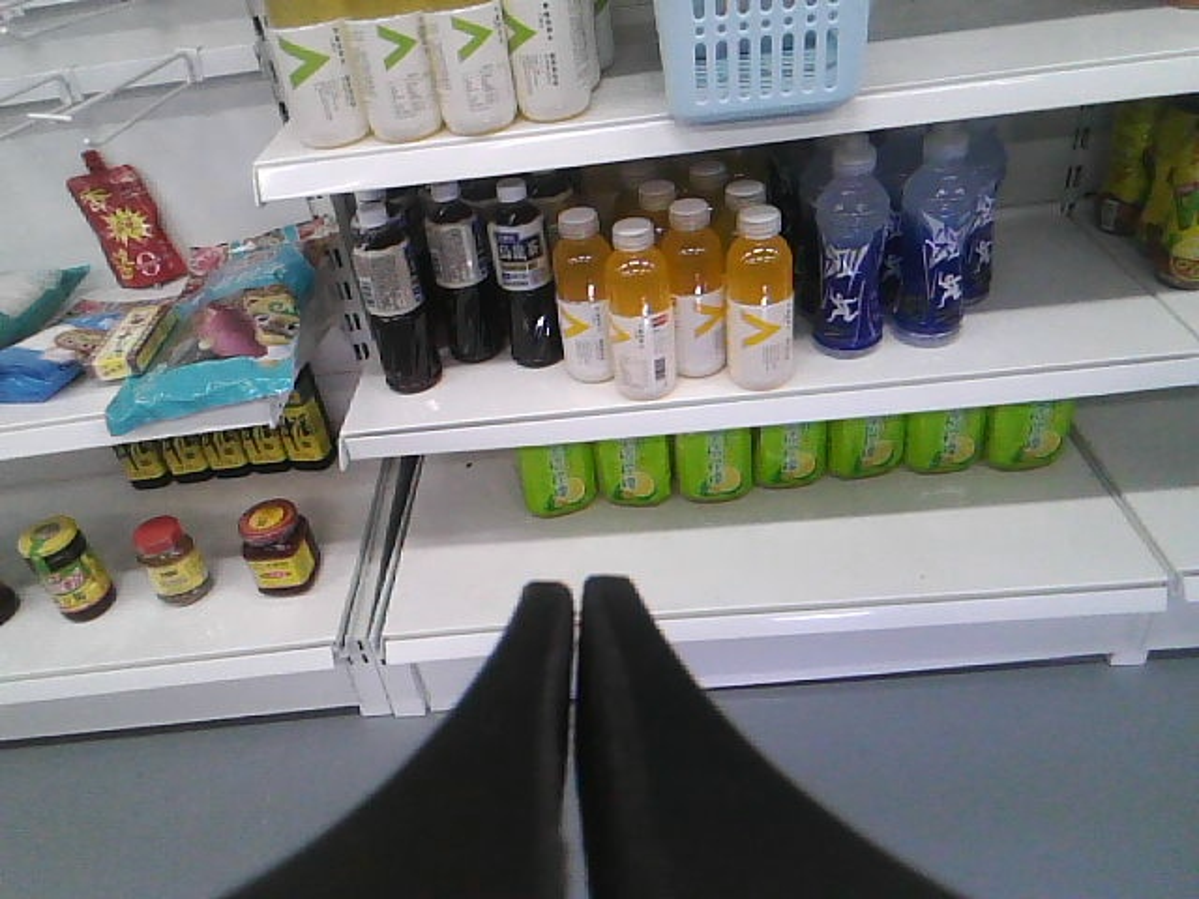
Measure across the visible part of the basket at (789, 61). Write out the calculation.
Real size: about 15.5 cm
Edges: (662, 61), (860, 61)
Apparent size = 860 - 662 = 198 px
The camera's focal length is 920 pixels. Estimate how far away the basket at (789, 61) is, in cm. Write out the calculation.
Distance from the camera = focal length * real size / apparent size = 920 * 15.5 / 198 = 72.0 cm
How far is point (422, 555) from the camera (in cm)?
120.4
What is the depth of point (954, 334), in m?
0.993
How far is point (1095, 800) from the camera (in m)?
0.994
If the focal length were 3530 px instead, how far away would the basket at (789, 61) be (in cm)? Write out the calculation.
Distance from the camera = focal length * real size / apparent size = 3530 * 15.5 / 198 = 276.3 cm
